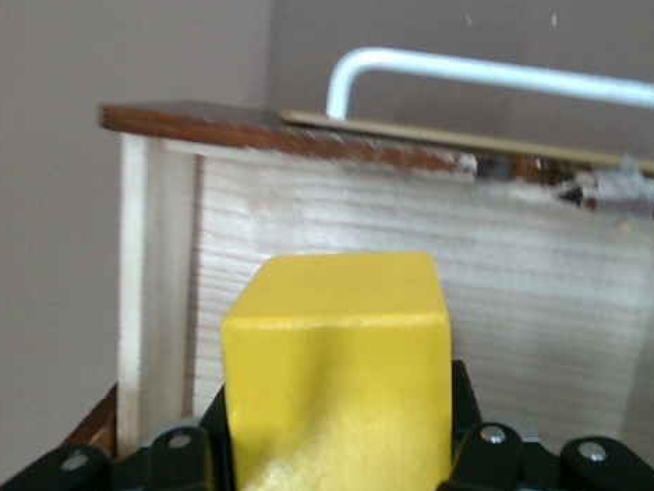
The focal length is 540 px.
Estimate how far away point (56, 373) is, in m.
0.435
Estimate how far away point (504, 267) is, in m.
0.268
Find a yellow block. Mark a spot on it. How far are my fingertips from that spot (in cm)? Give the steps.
Where the fingertips would meet: at (350, 385), depth ≈ 16.4 cm
Yellow block: at (336, 384), depth ≈ 11.5 cm
Ahead = object depth − fingertip depth = 11.5 − 16.4 = -4.9 cm
Right of the fingertips ≈ 0.0 cm
Down from the fingertips ≈ -1.8 cm
Total distance = √(ahead² + right² + down²) = √((-4.9)² + 0.0² + (-1.8)²) = 5.2 cm
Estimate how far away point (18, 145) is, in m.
0.392
